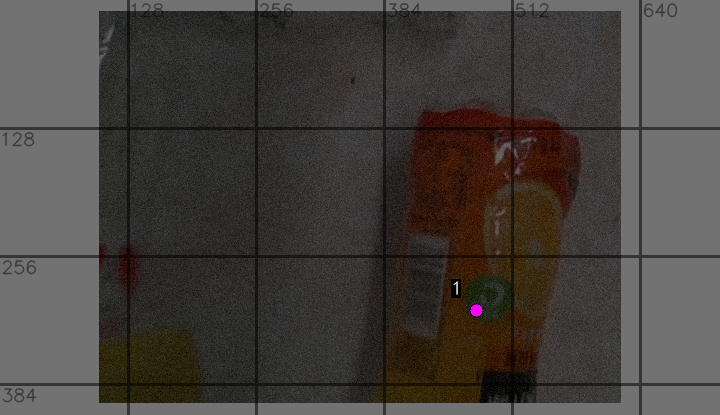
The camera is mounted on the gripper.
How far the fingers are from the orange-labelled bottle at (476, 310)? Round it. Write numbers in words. Four inches.
